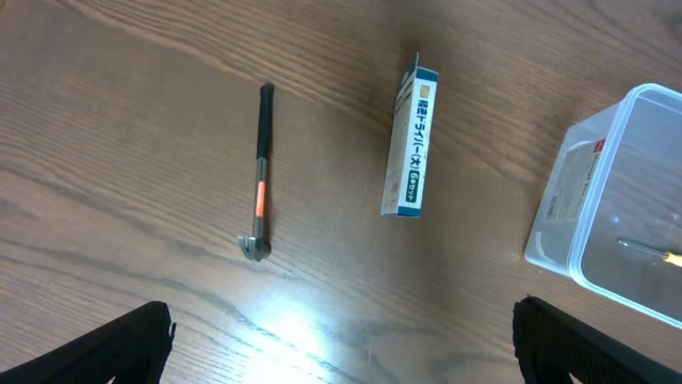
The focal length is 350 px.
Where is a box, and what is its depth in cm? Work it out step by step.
Location: (412, 112)
Edge pixels: (400, 216), (420, 66)
Span in pixels = sqrt((420 - 400)^2 + (216 - 66)^2) = 151 px
Physical span ≈ 13.5 cm
Depth = focal length * physical span / span in pixels = 350 * 13.5 / 151 = 31.3 cm
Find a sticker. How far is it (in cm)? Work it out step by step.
Location: (581, 159)
Edge pixels: (560, 219), (586, 144)
Span in pixels = sqrt((586 - 560)^2 + (219 - 144)^2) = 79 px
Physical span ≈ 8.0 cm
Depth = focal length * physical span / span in pixels = 350 * 8.0 / 79 = 35.4 cm
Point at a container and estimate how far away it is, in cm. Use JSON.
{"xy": [612, 198], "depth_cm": 38.5}
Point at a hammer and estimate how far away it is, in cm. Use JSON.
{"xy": [254, 249], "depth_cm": 32.4}
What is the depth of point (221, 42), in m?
0.387
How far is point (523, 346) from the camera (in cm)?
8.9
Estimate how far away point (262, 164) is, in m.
0.357
